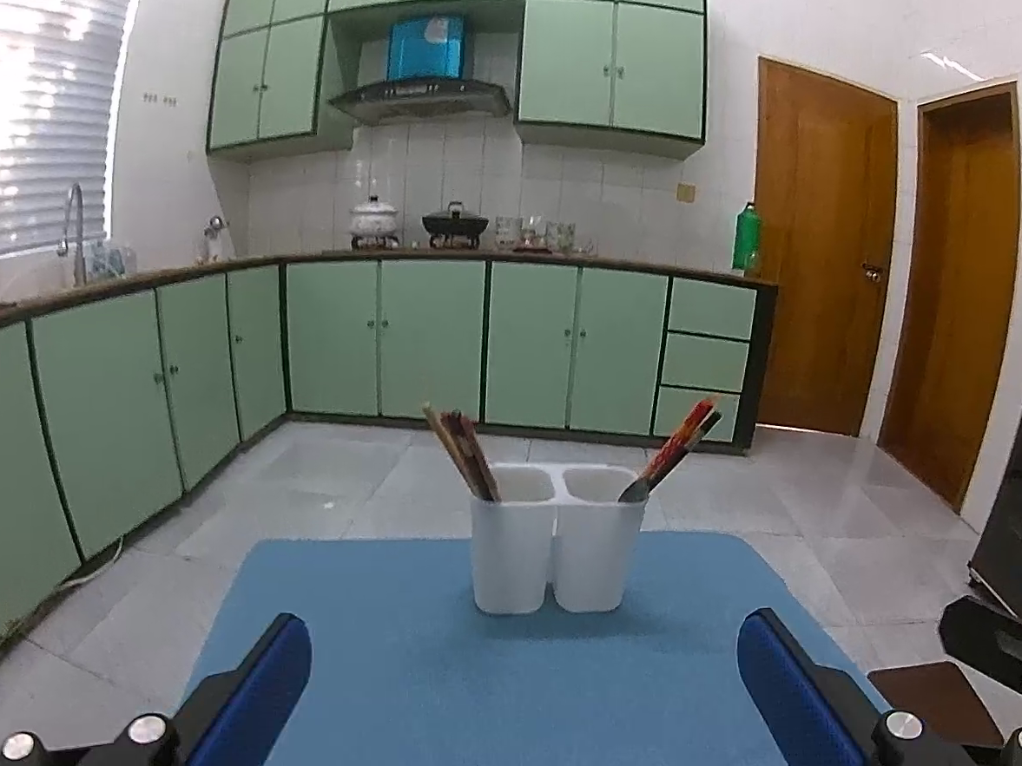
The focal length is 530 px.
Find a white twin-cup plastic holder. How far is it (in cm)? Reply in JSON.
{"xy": [555, 527], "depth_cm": 44.4}
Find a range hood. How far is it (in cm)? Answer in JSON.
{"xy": [425, 96], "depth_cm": 182.7}
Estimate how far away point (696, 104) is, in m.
1.747
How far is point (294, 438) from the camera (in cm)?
214.5
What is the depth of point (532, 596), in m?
0.472
